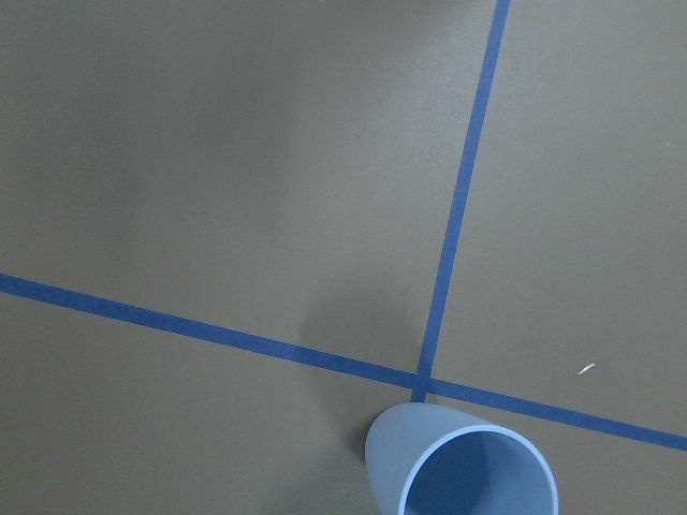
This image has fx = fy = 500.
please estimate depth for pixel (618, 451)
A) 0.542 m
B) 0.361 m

B

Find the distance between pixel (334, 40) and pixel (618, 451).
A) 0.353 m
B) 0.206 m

A

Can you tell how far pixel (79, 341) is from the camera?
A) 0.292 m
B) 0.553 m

A

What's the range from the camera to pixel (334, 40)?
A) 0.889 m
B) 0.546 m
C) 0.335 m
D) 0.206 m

C

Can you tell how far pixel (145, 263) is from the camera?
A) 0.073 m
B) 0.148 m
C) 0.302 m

C

